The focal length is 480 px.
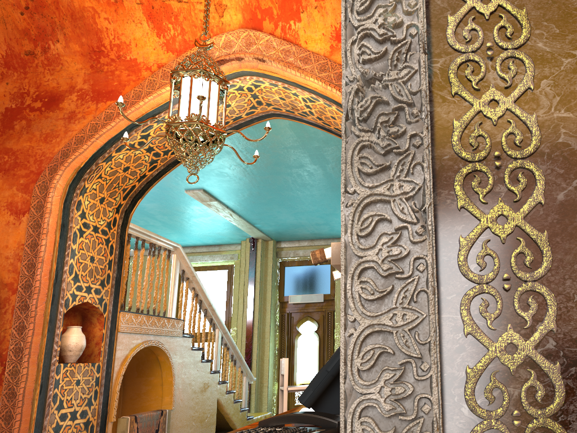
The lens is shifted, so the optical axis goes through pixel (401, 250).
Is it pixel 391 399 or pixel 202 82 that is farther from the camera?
pixel 202 82

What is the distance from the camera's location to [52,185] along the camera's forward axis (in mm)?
4899

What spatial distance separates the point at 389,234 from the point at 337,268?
4550 mm

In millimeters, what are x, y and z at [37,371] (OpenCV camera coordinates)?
(-3495, 1158, 4599)

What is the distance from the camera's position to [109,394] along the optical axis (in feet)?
18.3

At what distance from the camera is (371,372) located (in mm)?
1150

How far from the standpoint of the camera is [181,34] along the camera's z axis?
200 inches

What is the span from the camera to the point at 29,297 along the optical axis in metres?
4.73

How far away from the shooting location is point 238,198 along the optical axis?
9.39 meters

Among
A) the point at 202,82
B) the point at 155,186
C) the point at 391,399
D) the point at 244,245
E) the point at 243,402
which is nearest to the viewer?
the point at 391,399

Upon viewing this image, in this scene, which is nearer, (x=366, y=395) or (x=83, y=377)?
(x=366, y=395)

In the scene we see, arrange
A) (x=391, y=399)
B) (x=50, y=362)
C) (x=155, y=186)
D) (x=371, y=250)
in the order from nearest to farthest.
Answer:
(x=391, y=399), (x=371, y=250), (x=50, y=362), (x=155, y=186)

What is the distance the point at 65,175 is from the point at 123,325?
6.31ft

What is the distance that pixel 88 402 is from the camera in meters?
5.26

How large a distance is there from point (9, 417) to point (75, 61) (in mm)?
3681

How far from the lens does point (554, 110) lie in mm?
1363

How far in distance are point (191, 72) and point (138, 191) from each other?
108 inches

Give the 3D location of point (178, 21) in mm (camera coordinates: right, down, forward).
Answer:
(-2407, -2398, 5025)

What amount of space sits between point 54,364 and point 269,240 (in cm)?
781

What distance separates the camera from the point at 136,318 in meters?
6.14

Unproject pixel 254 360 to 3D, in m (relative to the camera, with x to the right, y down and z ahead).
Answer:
(-3.58, 2.66, 11.67)

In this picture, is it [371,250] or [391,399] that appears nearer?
[391,399]

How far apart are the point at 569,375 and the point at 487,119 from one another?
73 centimetres
